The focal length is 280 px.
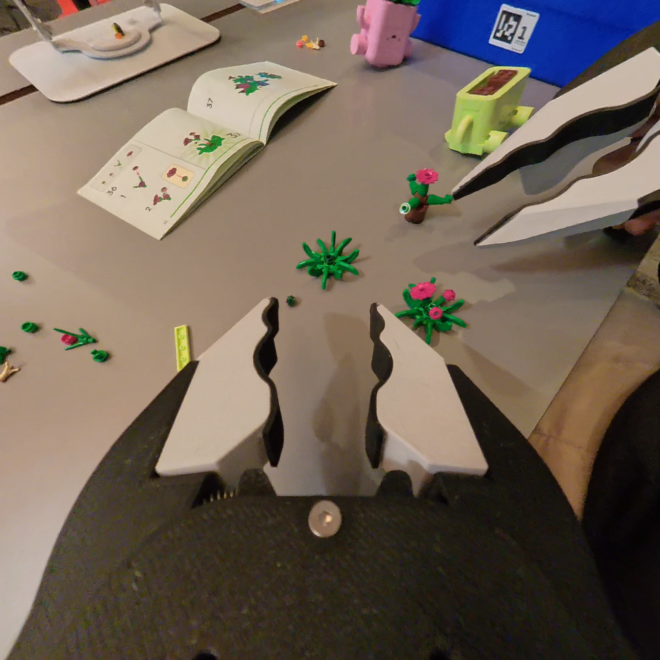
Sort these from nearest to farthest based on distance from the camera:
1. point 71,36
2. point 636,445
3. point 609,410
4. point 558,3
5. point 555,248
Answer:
point 636,445 < point 609,410 < point 555,248 < point 558,3 < point 71,36

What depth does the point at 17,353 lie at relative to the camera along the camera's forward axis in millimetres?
180

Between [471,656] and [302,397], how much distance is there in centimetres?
13.4

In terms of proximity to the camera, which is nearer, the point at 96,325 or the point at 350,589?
the point at 350,589

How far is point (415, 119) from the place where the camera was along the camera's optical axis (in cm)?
28.2

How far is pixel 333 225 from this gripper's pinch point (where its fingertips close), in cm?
10.0

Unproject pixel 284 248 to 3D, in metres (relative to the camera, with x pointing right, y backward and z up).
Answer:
(-0.036, -0.214, 0.063)

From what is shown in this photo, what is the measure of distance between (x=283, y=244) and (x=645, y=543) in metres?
0.26

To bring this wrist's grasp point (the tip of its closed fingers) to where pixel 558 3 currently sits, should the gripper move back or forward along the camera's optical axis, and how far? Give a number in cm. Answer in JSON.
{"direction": "forward", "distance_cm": 10.6}

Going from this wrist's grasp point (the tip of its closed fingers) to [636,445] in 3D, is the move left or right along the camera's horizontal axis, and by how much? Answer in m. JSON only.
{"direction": "right", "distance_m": 0.158}

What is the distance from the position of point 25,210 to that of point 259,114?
8.61 inches

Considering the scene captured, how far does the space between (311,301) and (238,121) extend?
0.697ft

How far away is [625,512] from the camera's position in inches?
5.19

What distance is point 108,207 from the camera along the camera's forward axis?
0.23 metres

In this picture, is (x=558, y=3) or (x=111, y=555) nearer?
(x=111, y=555)

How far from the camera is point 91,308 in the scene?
19.4 cm

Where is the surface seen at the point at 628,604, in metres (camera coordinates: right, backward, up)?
(0.124, -0.115, -0.114)

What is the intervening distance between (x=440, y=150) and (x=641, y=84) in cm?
14.6

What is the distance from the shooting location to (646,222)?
17.2cm

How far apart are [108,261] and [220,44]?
0.35 meters

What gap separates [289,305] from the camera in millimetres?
193

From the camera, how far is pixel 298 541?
4.7 centimetres

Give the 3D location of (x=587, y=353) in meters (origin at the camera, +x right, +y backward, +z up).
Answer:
(0.167, -0.179, -0.015)

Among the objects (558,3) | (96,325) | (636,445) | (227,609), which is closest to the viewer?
(227,609)

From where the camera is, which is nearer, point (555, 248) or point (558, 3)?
point (555, 248)

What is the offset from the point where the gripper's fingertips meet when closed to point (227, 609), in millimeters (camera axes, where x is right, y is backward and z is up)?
(-15, 112, -55)

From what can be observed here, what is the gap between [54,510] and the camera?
0.469 feet
